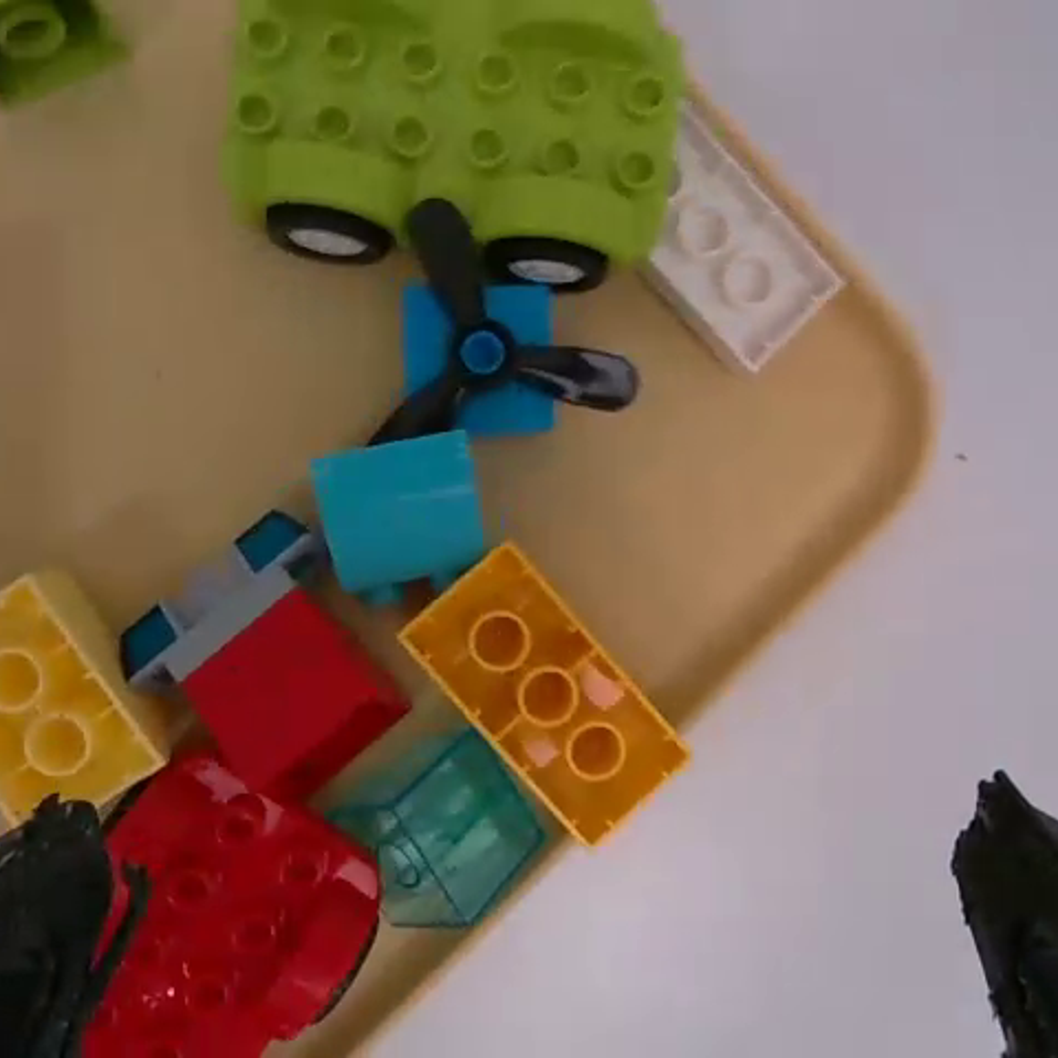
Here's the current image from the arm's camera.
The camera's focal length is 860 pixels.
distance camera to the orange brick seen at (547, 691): 189 millimeters
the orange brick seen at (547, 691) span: 64 millimeters
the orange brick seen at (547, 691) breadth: 32 millimeters
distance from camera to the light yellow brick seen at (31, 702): 174 millimeters
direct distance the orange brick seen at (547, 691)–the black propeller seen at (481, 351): 74 millimeters
